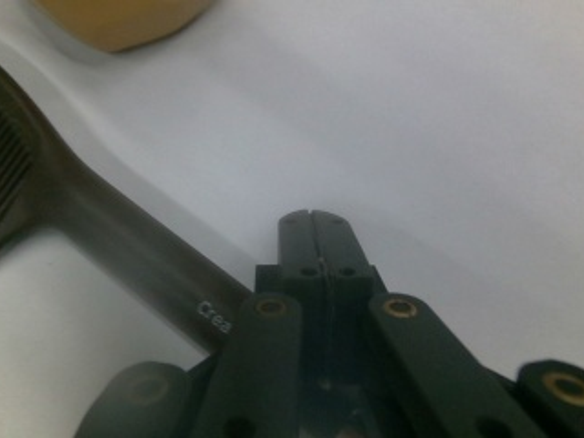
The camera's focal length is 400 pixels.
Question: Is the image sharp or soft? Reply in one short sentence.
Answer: The image is rather soft and slightly blurry.

Question: Depth reading at the handle near x=135, y=256 (cm)? A rough figure will do. Leave out the unit.
Answer: 9

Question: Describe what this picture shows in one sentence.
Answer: A closed dark gripper reaches over a white surface, with a dark long-handled object on the left and part of a yellow-orange object at the top.

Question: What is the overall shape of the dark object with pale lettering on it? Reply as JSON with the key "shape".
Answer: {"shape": "long handle widening into a ridged head"}

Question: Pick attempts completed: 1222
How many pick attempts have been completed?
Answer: 1222 pick attempts

Question: whether point x=517, y=351 is farther from the viewer than point x=380, y=360
Answer: Yes

